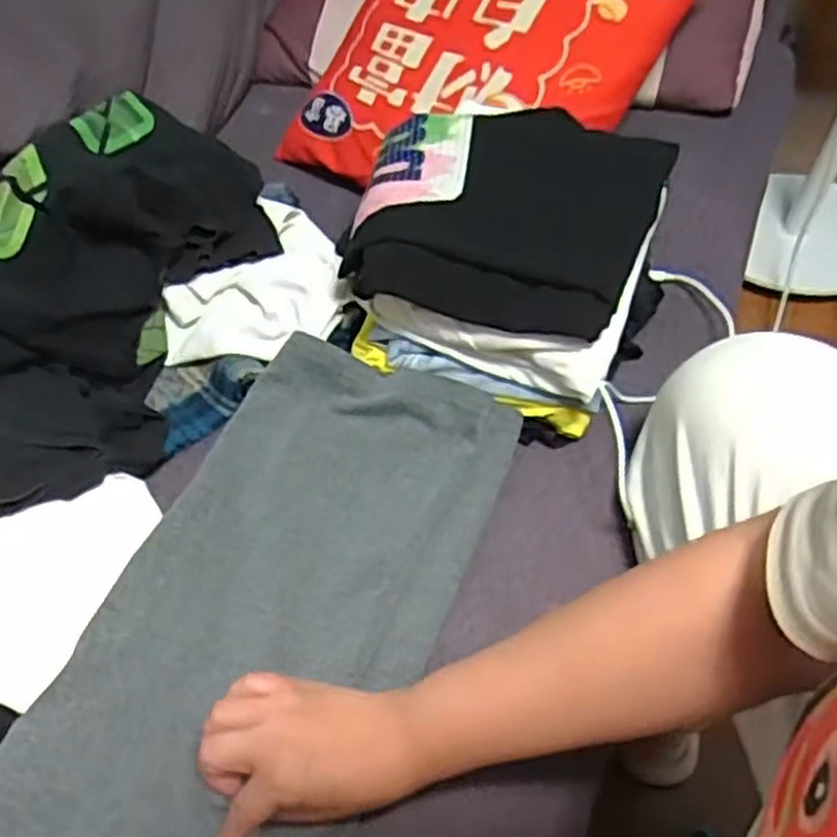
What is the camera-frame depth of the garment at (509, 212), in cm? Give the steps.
Opposite edges: (368, 184), (641, 248)
Physical size across the line of sight ≈ 24.1 cm
Apparent size = √((641 − 368)² + (248 − 184)²) = 280 px
Focal length ≈ 800 px
Depth = focal length × physical size ÷ apparent size = 800 × 24.1 ÷ 280 = 68.9 cm
